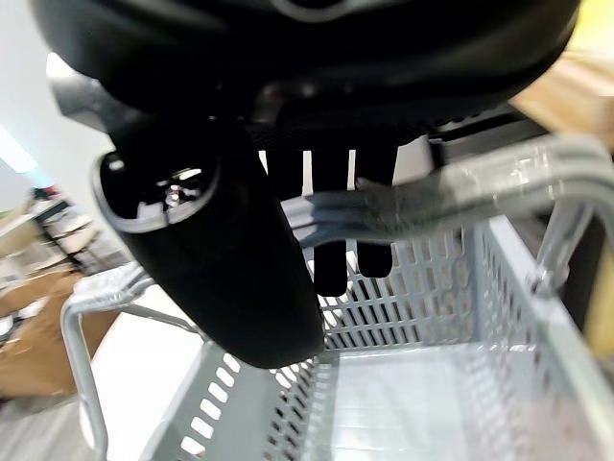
Comparing the point at <204, 307> and the point at <495, 230>, the smaller distance from the camera belongs to the point at <204, 307>.
Of the point at <379, 83> and the point at <206, 402>, the camera is closer to the point at <379, 83>.
The depth of the point at <566, 367> is 5.2in.
Measured from the camera, the point at <416, 287> is 11.7in away.
The point at <172, 36> is at a depth of 1.8in.
